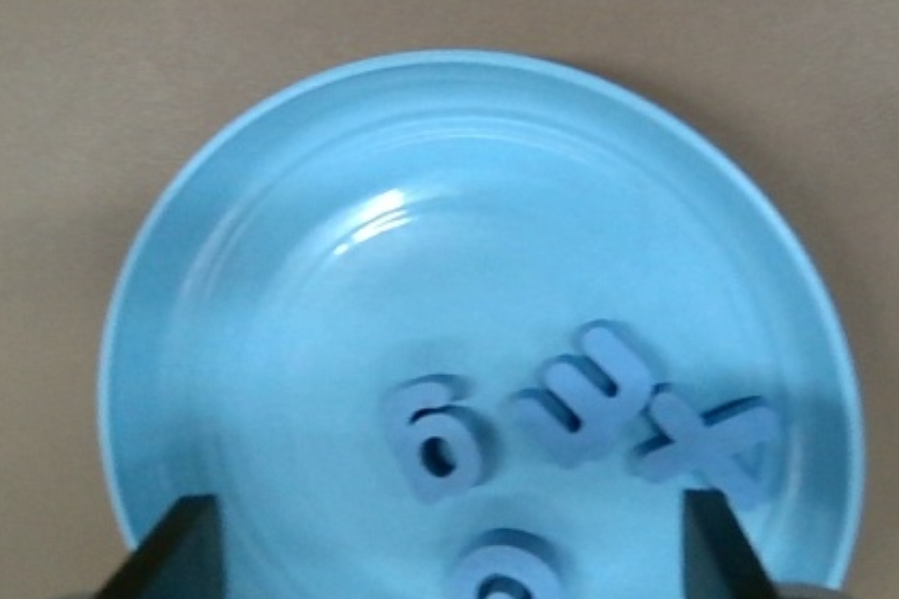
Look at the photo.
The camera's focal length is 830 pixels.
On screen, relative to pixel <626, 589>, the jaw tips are higher.
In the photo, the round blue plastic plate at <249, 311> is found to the left of the gripper.
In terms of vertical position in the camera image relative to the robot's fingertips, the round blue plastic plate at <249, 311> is further up.
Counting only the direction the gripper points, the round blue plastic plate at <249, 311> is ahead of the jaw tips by 0.07 m.
